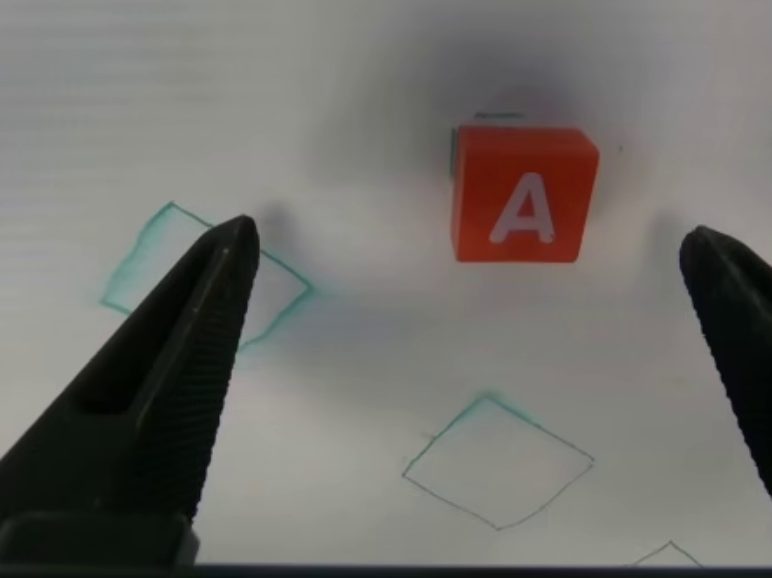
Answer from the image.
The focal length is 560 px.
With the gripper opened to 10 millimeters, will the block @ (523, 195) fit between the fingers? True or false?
False.
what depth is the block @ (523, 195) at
0.125 meters.
